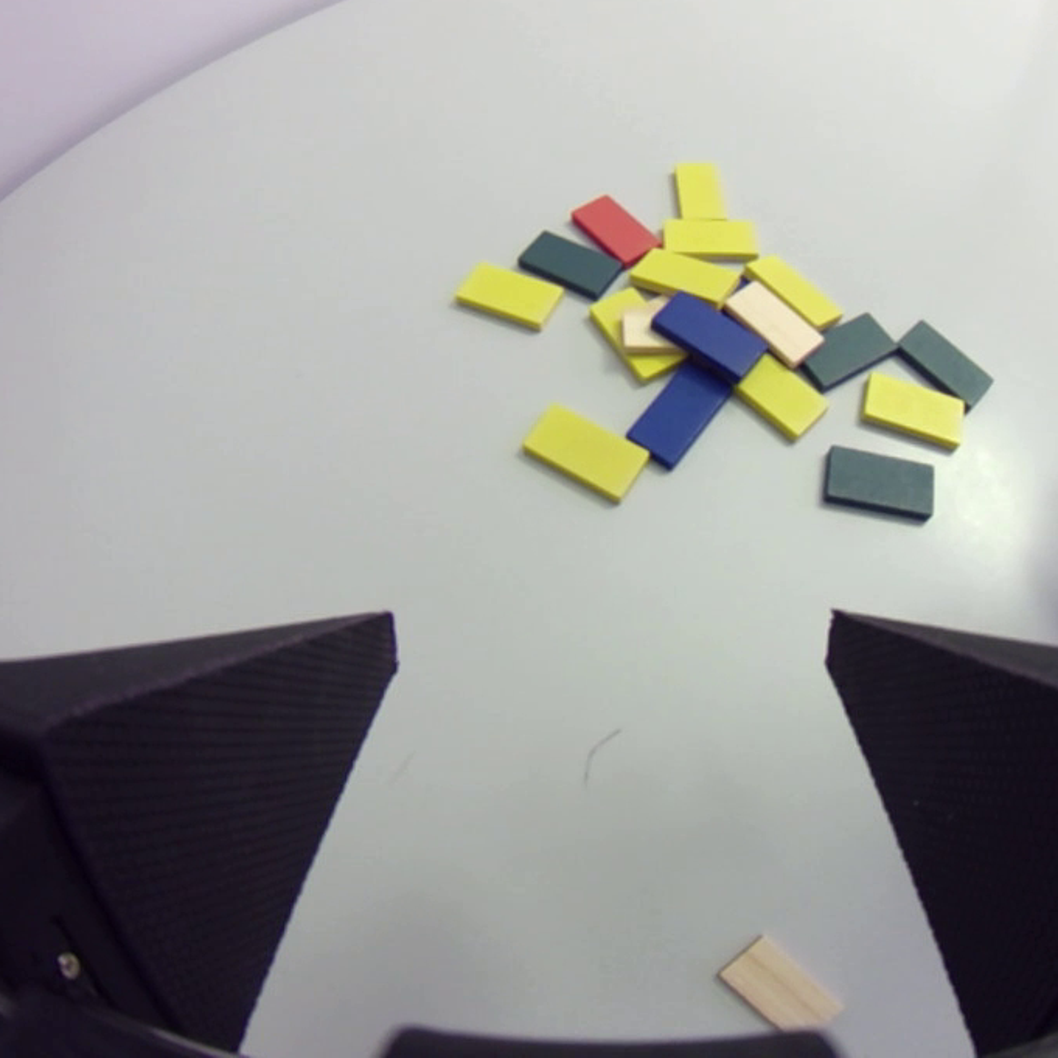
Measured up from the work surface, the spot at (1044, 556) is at 0.0 cm.
